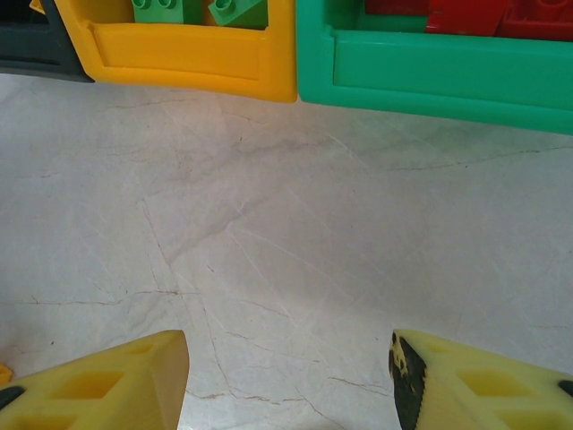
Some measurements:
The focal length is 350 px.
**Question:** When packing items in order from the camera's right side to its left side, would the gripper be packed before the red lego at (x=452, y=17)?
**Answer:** No.

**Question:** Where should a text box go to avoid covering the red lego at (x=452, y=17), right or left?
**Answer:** Left.

